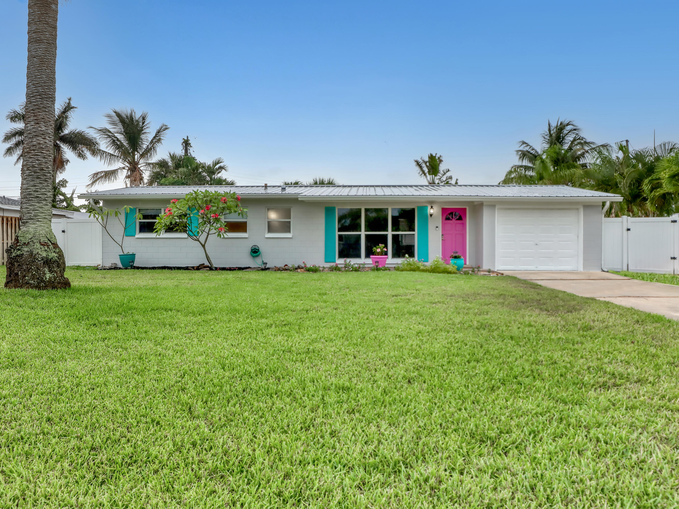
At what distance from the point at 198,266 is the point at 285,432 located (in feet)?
35.6

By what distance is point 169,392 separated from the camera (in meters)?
2.24

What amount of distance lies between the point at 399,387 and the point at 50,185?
7317 mm

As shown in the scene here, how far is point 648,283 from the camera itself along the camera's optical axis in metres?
7.50

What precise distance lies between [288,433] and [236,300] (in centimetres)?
376

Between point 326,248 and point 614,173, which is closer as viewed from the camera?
point 326,248

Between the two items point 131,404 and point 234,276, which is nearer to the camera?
point 131,404

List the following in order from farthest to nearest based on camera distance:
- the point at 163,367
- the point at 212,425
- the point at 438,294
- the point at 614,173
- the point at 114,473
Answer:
the point at 614,173
the point at 438,294
the point at 163,367
the point at 212,425
the point at 114,473

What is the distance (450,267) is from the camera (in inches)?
379

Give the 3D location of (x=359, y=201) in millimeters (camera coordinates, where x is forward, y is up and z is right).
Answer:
(11316, 1780, 705)

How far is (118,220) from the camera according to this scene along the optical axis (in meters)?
12.2

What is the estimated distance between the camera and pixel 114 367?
8.69 ft

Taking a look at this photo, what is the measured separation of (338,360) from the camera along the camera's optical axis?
110 inches

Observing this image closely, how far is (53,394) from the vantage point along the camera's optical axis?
7.27 feet

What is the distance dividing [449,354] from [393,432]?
4.27ft

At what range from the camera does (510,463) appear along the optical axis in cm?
148

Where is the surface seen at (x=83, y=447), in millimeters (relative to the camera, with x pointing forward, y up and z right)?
(1667, -923, -1215)

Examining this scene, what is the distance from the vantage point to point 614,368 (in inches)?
97.4

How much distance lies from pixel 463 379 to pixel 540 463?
88 cm

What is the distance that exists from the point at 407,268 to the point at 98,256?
11047 millimetres

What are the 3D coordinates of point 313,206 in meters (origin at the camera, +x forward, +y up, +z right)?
(11.70, 1.65, -0.87)

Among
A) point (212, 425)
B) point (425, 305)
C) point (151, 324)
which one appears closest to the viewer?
point (212, 425)

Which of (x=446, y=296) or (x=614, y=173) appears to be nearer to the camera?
(x=446, y=296)
